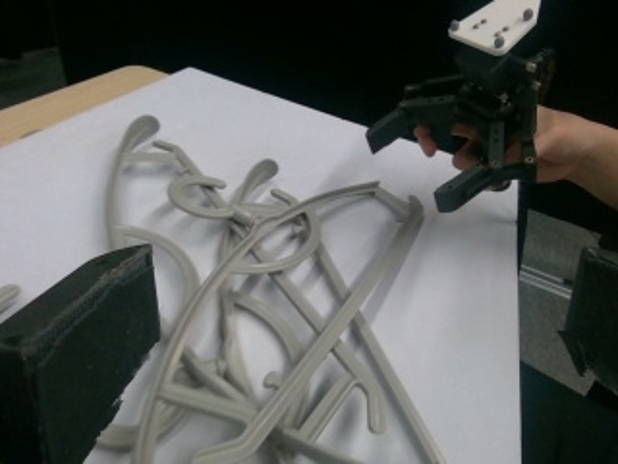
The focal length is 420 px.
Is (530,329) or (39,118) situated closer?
(39,118)

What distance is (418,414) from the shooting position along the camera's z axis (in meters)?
0.264

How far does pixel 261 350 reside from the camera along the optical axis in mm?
284

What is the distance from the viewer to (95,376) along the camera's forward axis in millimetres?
68

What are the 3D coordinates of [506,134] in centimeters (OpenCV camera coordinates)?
(15.1, -7.5, 31.3)

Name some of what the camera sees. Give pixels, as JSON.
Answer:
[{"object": "hangers", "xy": [282, 290]}]

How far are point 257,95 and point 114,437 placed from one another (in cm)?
48.0

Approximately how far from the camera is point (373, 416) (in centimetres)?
23.9

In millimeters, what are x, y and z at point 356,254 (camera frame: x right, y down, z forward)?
(43, 20, 379)

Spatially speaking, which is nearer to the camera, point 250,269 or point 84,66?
point 250,269

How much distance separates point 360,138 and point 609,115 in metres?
0.799

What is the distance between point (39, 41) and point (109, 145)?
85.18 inches

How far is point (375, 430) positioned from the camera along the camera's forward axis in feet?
0.761

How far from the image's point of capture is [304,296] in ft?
0.995

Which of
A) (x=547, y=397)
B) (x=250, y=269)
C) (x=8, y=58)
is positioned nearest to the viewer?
(x=250, y=269)

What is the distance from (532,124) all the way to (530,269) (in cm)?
128.6

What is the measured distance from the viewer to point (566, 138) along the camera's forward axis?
1.092 ft

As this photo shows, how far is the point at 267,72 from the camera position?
1.138 metres
